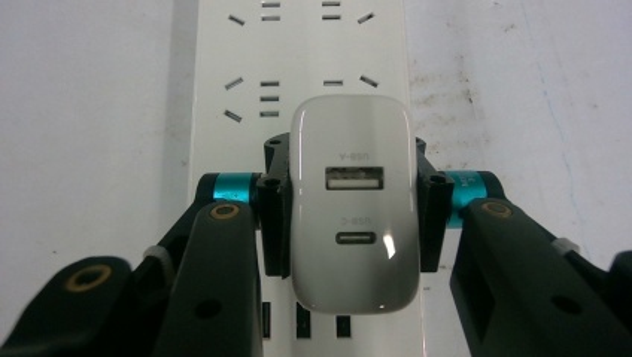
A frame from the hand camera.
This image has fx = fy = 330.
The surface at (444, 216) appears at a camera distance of 8.5 cm.
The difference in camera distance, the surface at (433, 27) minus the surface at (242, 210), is 8.8 cm.
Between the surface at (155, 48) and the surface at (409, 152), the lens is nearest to the surface at (409, 152).
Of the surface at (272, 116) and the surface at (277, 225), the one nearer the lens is the surface at (277, 225).
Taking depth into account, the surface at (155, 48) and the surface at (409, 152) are 14.3 cm apart.
